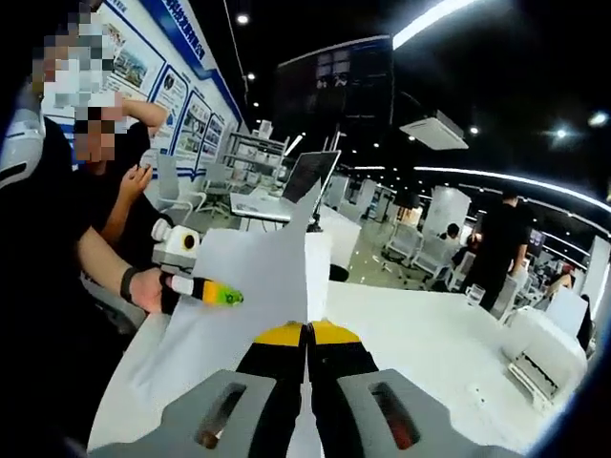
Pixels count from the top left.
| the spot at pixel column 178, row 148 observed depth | 81.3 in |
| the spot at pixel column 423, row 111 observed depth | 87.8 in |
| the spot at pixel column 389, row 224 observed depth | 192.3 in |
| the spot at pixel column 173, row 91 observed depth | 54.0 in |
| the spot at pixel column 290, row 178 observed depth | 34.9 in |
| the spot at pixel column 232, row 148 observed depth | 183.7 in |
